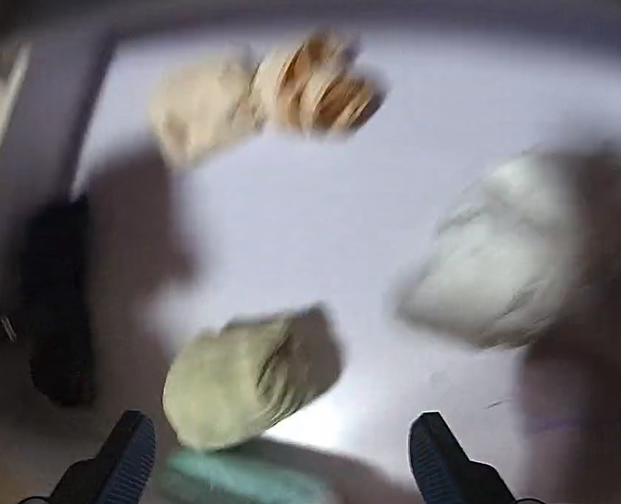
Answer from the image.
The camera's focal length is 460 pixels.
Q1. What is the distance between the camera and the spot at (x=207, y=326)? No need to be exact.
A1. 11 in

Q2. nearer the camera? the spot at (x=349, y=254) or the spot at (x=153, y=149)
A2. the spot at (x=349, y=254)

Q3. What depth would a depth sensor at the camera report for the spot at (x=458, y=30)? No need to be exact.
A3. 11 in

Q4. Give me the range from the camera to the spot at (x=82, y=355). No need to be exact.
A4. 12 in

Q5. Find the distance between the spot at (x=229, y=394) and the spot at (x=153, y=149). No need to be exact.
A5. 8 in

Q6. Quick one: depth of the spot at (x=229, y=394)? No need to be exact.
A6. 9 in

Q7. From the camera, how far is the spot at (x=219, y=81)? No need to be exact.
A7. 11 in

